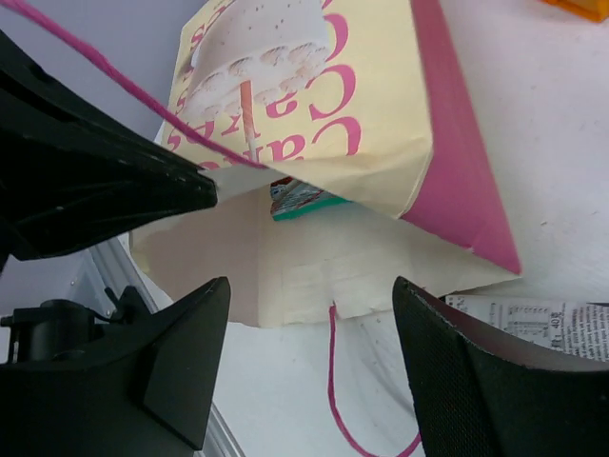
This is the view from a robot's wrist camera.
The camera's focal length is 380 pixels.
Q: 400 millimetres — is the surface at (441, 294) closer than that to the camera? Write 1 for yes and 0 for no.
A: 1
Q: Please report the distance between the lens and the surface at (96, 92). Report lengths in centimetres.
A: The z-distance from the camera to the surface at (96, 92) is 55.3 centimetres.
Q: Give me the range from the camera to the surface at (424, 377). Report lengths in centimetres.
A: The distance from the camera to the surface at (424, 377) is 10.7 centimetres.
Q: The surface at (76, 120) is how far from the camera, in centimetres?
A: From the viewpoint of this photo, the surface at (76, 120) is 13.6 centimetres away.
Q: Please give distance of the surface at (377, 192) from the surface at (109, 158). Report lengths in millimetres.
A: The surface at (377, 192) and the surface at (109, 158) are 104 millimetres apart.
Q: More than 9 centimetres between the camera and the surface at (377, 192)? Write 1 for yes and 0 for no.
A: 1
